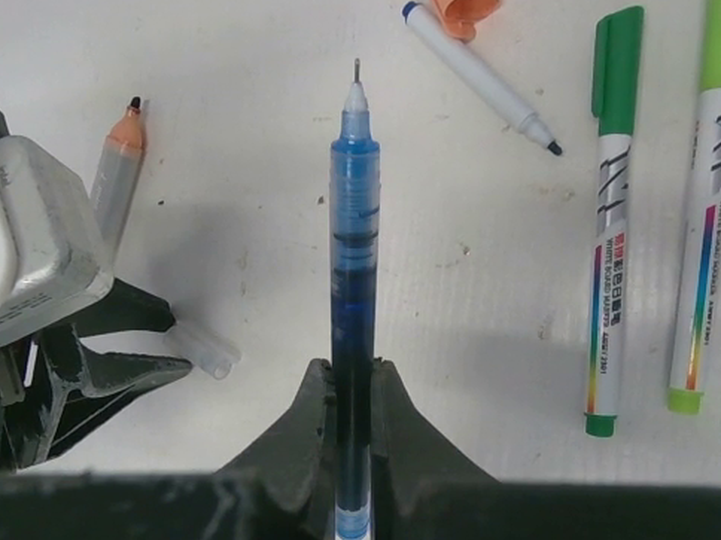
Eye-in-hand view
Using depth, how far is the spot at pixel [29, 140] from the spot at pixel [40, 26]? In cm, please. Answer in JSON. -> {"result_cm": 30.1}
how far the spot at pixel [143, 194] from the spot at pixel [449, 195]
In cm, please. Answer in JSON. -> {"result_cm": 18.3}
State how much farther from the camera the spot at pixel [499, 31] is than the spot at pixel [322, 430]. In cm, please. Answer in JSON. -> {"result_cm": 12.8}
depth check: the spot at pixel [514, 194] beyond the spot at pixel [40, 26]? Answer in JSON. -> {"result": false}
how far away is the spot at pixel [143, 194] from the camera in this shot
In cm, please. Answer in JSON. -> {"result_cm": 32.5}
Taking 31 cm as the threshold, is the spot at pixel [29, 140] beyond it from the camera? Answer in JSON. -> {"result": false}
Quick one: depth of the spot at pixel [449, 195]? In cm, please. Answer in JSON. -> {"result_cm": 23.0}
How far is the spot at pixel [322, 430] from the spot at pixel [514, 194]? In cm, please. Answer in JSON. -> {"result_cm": 14.7}
